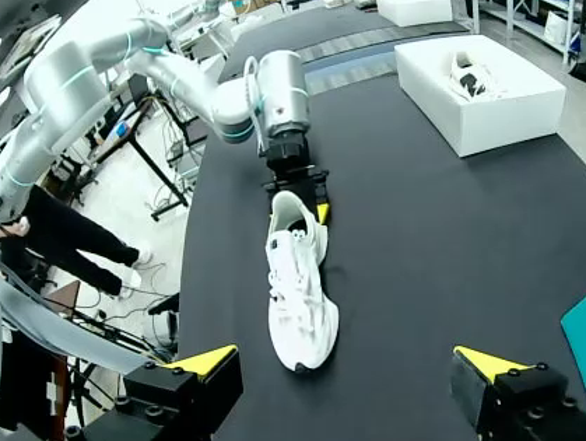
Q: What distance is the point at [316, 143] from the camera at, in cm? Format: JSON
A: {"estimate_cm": 75.0}
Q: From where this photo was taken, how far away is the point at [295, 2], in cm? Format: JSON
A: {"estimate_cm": 285.6}
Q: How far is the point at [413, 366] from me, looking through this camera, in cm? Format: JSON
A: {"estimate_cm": 36.1}
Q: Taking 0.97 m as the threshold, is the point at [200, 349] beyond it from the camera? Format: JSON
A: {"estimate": false}
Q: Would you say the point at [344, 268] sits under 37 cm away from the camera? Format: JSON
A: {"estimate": false}
